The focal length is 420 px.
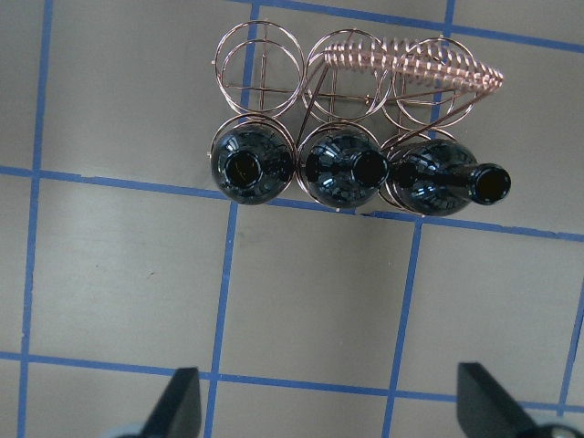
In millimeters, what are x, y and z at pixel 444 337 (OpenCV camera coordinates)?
(196, 161, 561)

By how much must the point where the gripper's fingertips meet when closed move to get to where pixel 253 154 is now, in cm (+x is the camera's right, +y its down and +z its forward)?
(-4.4, -10.6, 15.7)

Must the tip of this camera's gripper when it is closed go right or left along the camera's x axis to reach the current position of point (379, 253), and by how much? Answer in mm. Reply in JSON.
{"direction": "right", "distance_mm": 95}

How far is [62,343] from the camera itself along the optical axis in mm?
541

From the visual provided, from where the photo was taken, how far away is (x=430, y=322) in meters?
0.558

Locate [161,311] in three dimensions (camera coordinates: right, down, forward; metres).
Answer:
(-0.174, 0.123, 0.542)

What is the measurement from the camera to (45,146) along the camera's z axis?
51.3cm

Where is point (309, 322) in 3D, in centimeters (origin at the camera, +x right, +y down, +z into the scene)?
(1.6, 13.9, 55.1)

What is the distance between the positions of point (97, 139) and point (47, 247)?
150 millimetres

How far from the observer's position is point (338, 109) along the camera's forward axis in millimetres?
521

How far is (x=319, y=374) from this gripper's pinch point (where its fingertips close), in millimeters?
428

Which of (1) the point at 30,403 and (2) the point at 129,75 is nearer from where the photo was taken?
(2) the point at 129,75

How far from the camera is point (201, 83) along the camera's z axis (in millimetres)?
512

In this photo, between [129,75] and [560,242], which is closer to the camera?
[129,75]

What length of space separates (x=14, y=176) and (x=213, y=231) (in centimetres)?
25.2

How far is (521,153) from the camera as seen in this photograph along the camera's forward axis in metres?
0.539

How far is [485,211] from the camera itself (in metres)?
0.546

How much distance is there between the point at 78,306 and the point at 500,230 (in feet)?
1.810

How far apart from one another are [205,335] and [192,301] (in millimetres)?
48

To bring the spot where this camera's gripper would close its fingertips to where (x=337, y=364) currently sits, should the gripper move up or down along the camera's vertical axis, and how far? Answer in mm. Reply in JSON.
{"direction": "down", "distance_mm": 137}

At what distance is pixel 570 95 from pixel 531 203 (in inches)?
5.72

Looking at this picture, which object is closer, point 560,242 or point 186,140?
point 186,140

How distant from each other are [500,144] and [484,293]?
195mm

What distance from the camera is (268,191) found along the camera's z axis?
0.381m

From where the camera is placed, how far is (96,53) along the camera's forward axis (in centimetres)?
50.3
